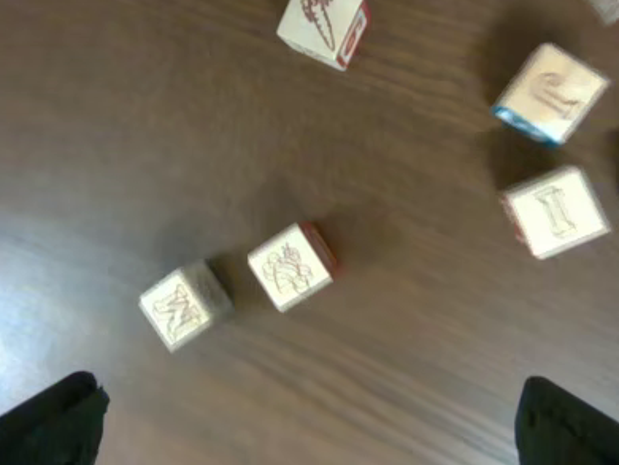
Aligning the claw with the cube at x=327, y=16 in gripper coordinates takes 0.8 centimetres right and 5.5 centimetres up.
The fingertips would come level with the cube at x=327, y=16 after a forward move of 17.7 centimetres.
